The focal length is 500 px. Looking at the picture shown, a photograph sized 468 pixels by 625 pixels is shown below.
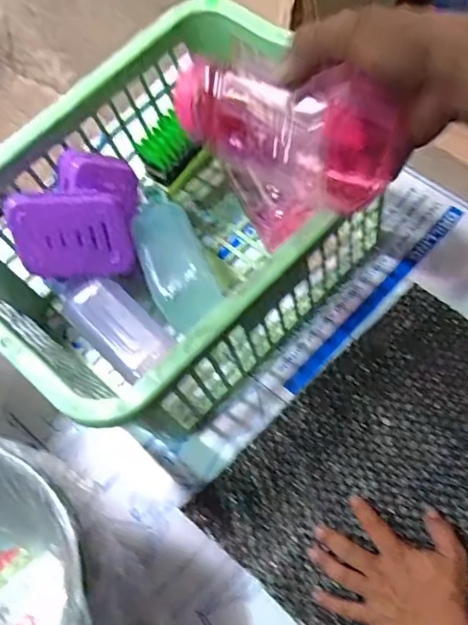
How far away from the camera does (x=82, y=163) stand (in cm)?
60.6

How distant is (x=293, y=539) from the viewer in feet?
1.440

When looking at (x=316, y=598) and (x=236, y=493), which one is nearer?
(x=316, y=598)

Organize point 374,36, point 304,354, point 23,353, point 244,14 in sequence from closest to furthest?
point 374,36, point 23,353, point 304,354, point 244,14

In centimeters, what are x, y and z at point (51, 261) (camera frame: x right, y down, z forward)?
(-16.9, -3.2, 58.8)

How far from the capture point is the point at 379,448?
1.548ft

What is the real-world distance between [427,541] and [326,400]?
0.599ft

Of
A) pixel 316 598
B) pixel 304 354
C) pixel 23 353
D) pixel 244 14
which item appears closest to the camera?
pixel 316 598

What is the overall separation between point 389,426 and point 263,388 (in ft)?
0.475

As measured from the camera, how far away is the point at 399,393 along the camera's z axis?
50.1 centimetres

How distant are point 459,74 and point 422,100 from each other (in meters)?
0.029

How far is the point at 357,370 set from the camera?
0.529 m

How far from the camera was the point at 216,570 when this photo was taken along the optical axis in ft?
1.454

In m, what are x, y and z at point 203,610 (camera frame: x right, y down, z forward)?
(-0.033, 0.276, 0.425)

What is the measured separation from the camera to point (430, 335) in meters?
0.530

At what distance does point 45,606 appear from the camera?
0.436m

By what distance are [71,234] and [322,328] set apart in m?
0.263

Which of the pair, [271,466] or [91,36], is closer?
[271,466]

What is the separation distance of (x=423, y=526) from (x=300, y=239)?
28.1 cm

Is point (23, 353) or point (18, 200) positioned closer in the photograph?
point (23, 353)

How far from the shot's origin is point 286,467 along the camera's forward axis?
0.486 m

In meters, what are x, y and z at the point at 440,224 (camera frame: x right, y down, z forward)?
(0.249, -0.098, 0.614)

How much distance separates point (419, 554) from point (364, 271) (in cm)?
33.9
